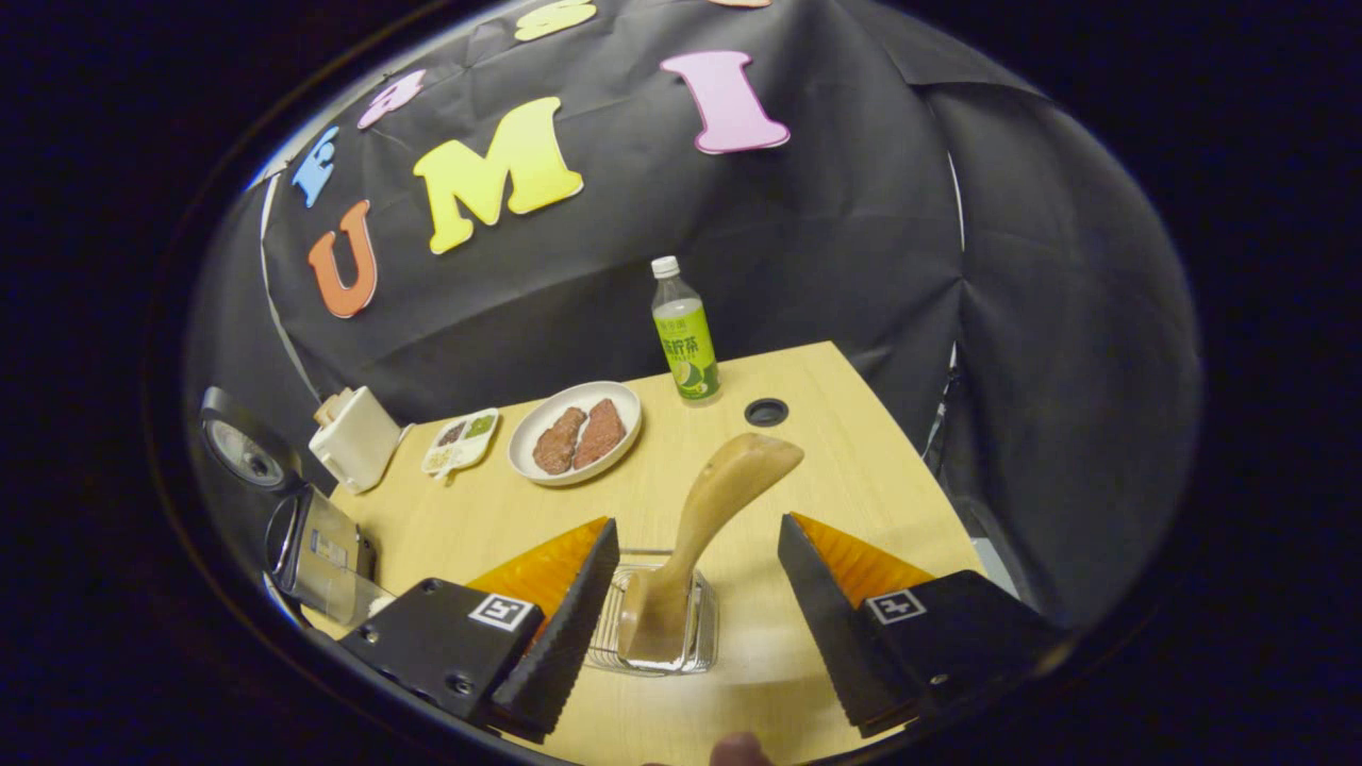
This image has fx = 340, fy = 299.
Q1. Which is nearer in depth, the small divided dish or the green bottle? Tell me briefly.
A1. The green bottle.

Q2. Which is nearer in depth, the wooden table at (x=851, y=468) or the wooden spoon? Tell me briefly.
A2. The wooden spoon.

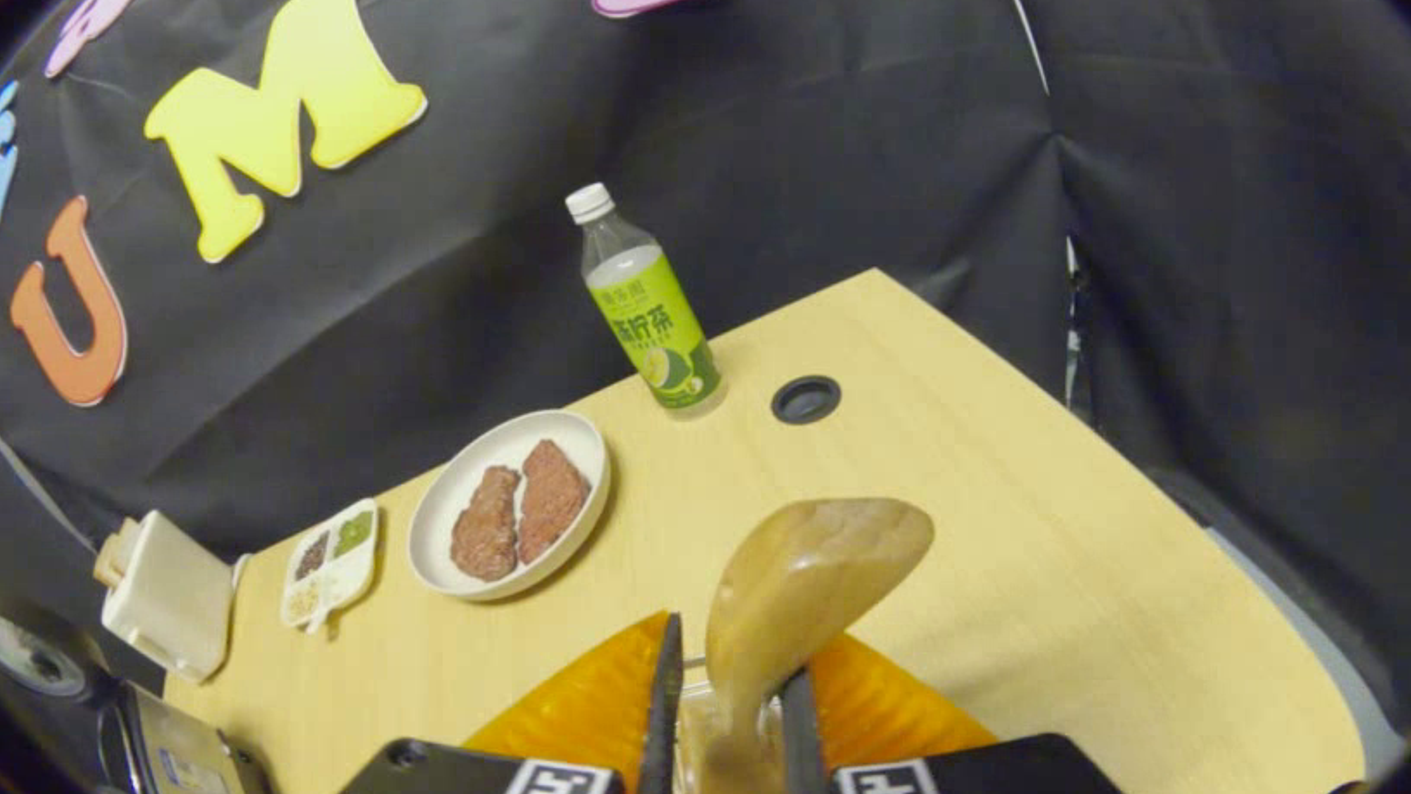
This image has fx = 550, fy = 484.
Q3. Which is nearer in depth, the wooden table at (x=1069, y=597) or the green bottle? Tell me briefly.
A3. The wooden table.

